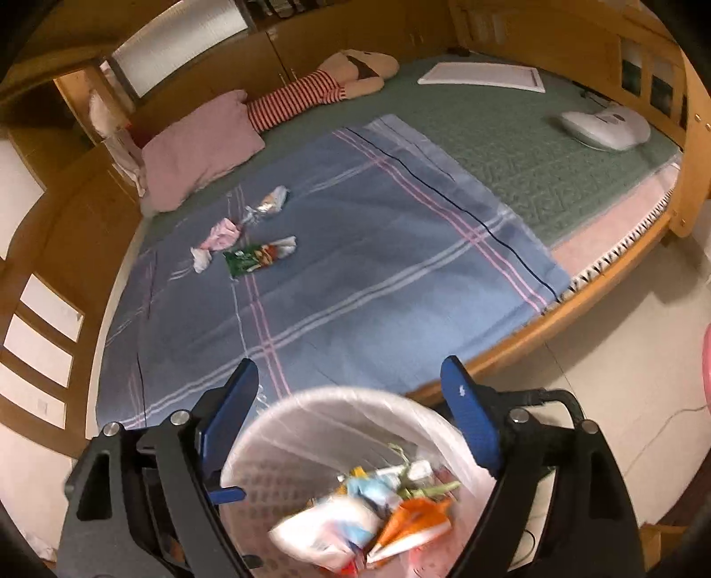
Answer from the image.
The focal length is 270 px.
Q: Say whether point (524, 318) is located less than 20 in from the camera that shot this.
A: yes
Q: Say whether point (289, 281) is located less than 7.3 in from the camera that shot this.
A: no
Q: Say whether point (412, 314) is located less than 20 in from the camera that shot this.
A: yes
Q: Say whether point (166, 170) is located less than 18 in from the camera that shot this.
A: no
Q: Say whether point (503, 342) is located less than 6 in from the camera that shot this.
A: no
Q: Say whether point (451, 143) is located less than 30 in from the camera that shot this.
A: yes
